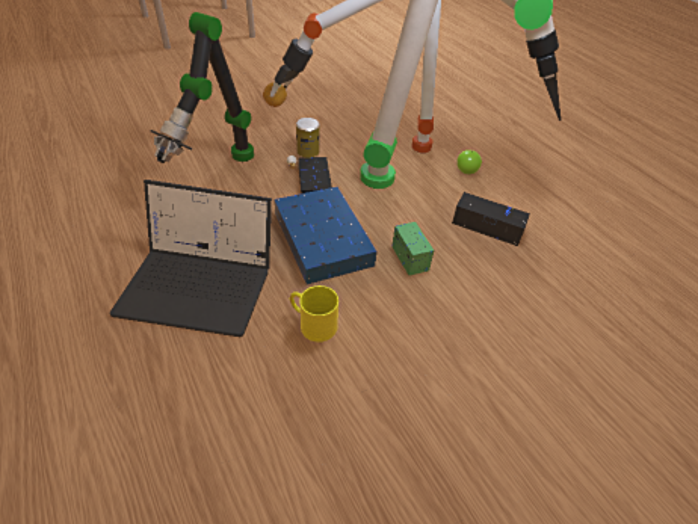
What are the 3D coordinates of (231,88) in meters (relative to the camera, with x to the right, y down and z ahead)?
(-0.325, -0.486, 1.347)

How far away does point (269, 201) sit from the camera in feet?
3.693

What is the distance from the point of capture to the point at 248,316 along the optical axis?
1102 mm

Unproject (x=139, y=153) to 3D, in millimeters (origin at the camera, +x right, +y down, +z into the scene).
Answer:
(-656, -343, 1538)

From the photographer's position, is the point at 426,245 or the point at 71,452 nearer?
the point at 71,452

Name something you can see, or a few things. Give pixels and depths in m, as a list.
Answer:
- box [413,248]: 1.185 m
- can [307,138]: 1.506 m

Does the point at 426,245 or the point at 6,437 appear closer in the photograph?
the point at 6,437

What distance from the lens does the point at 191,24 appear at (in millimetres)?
1185

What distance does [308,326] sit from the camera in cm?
104.3

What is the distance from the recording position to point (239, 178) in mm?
1472

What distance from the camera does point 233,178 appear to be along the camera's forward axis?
57.89 inches

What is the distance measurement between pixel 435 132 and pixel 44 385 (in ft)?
4.533

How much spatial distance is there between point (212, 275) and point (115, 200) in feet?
1.412

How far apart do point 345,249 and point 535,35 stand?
68.0cm

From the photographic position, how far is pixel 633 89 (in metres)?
2.067

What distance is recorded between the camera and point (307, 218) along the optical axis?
1.276m

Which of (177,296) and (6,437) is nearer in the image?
(6,437)

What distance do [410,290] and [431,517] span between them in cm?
51.8
